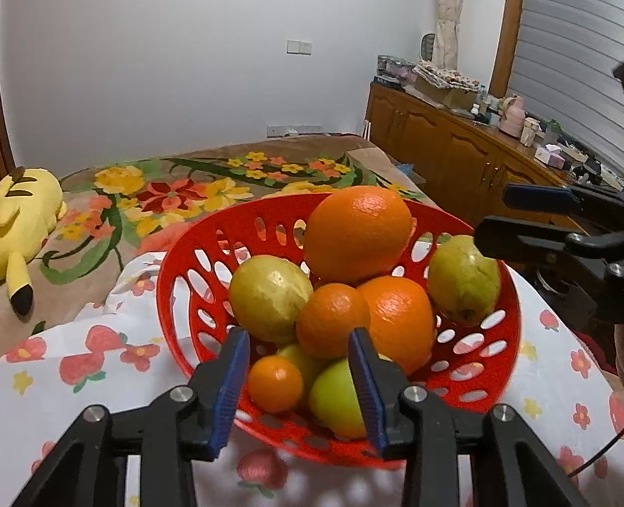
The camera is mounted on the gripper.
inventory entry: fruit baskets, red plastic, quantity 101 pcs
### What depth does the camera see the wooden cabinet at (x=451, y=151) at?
approximately 1488 mm

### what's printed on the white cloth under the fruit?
it has pink strawberries and small pink and yellow flowers printed on it.

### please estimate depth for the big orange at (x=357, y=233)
approximately 219 mm

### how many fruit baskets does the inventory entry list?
101 pcs

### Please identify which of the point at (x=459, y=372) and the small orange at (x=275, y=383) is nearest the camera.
the small orange at (x=275, y=383)

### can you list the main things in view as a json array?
["red basket", "oranges", "green and yellowish fruits", "white printed cloth", "floral bedding", "yellow plush toy", "wooden cabinet", "wall switches", "window blind", "black gripper fingers"]

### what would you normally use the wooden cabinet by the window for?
storing household things

